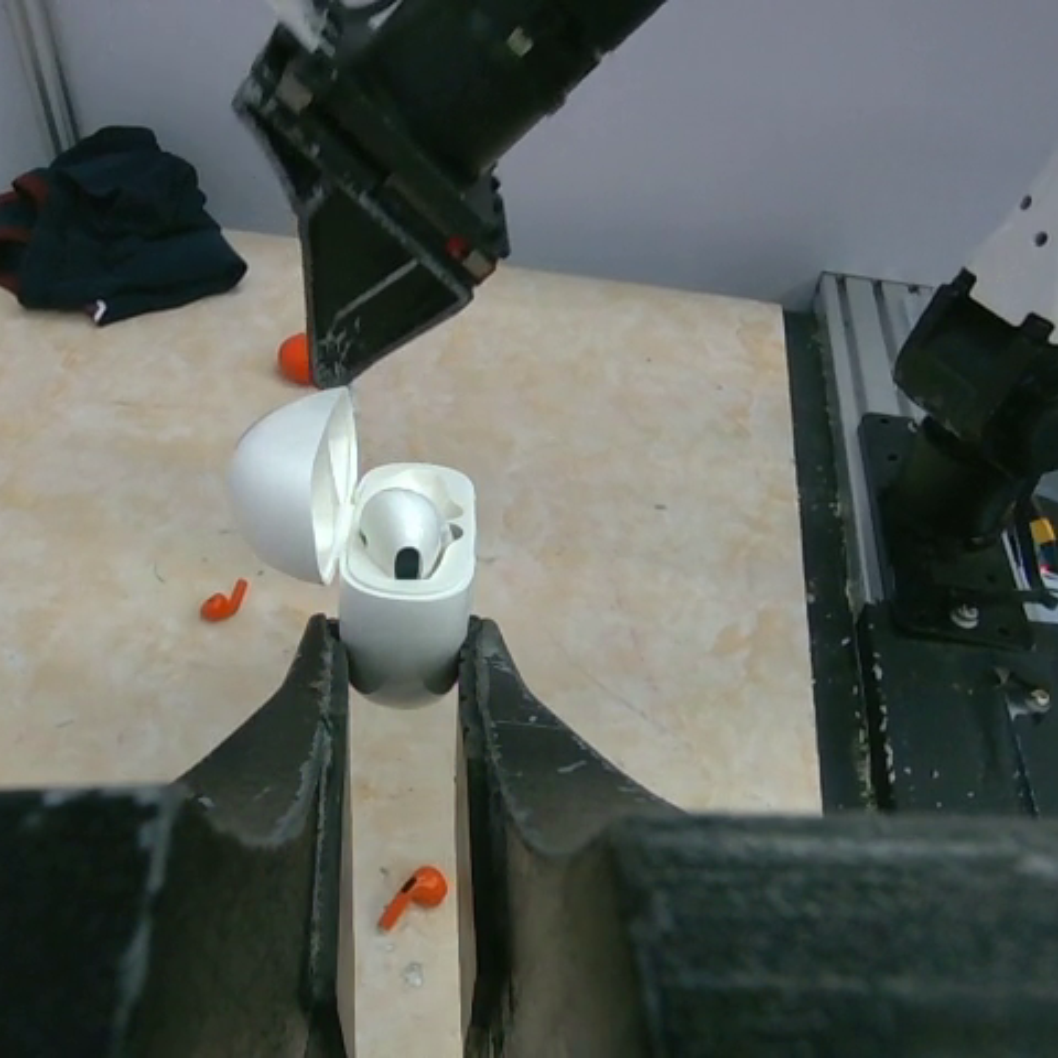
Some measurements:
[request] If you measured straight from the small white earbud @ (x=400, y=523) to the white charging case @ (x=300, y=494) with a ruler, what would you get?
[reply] 1.5 cm
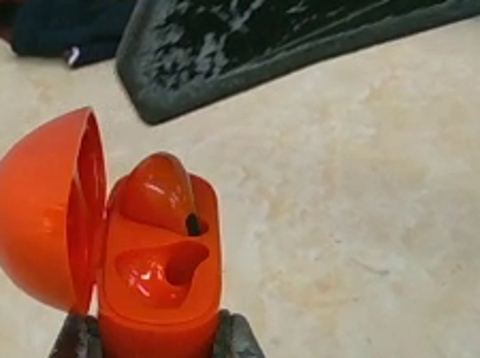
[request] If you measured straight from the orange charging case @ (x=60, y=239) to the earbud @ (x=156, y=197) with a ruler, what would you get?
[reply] 2.6 cm
